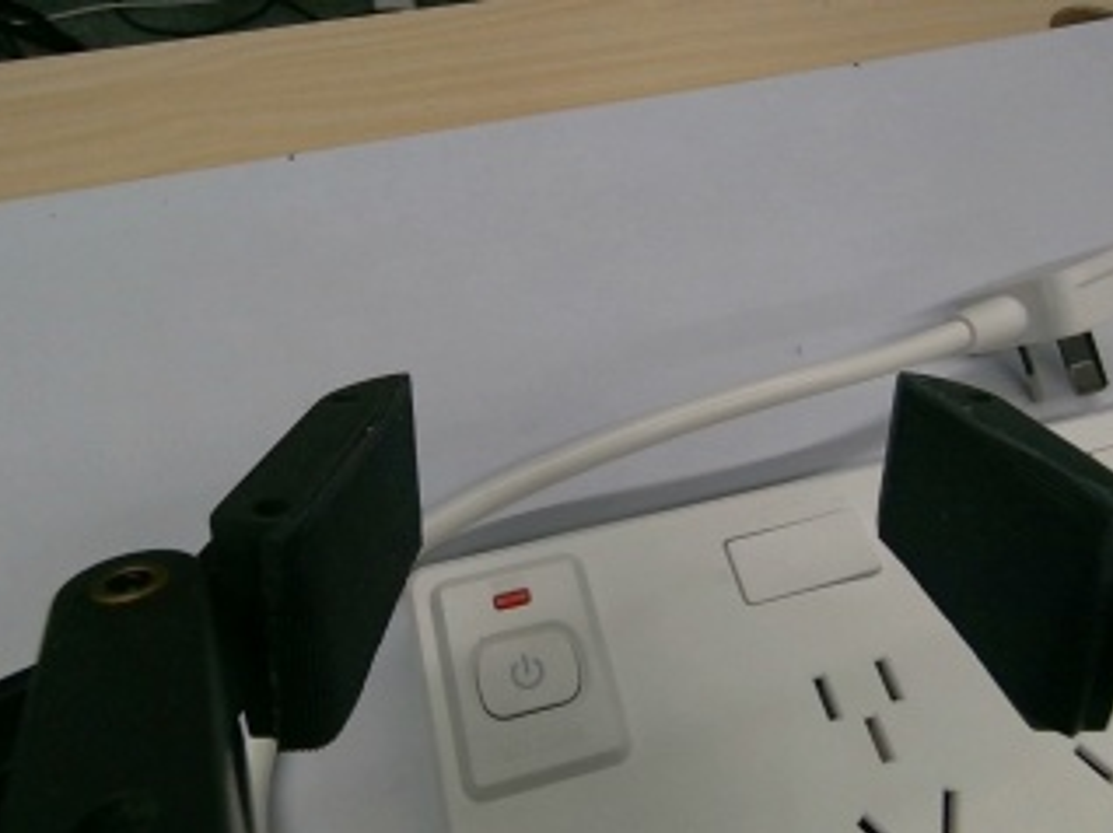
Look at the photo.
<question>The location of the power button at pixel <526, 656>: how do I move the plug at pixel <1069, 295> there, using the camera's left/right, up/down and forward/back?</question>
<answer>12.5 cm to the left, then 7.2 cm down, then 4.3 cm back.</answer>
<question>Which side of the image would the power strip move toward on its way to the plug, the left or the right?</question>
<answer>Right.</answer>
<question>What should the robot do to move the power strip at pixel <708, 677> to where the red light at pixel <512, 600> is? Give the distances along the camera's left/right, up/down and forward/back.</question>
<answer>3.6 cm to the left, then 1.3 cm up, then 0.3 cm forward.</answer>
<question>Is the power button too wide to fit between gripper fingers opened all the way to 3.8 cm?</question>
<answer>No.</answer>
